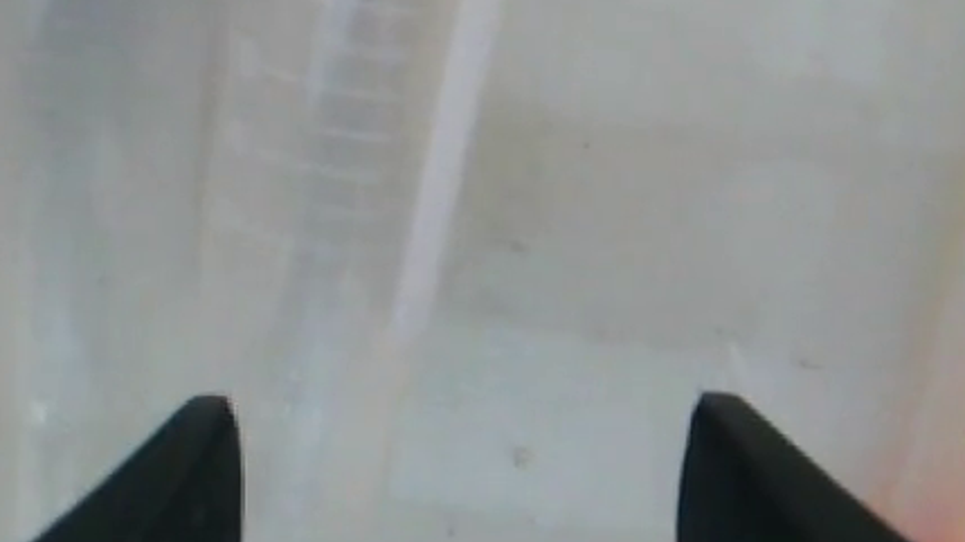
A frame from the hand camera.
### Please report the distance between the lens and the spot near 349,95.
The camera sees the spot near 349,95 at a depth of 13.8 cm.

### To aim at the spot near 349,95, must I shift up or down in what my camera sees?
In the camera picture, the jaws need to travel toward the spot near 349,95 by going up.

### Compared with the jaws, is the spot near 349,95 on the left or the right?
In the photo, the spot near 349,95 is found to the left of the gripper.

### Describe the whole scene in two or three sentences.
This is a blurry close-up of pale grey and whitish surfaces, with a translucent, ridged area on the left and a light strip running down beside it. A few small dark specks are scattered over the surface, and there is a pinkish-orange patch at the lower right. Two dark gripper fingertips poke in from the bottom edge.

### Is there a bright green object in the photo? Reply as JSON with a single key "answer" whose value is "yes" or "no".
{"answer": "no"}

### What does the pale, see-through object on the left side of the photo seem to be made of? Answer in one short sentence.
It seems to be made of clear plastic.

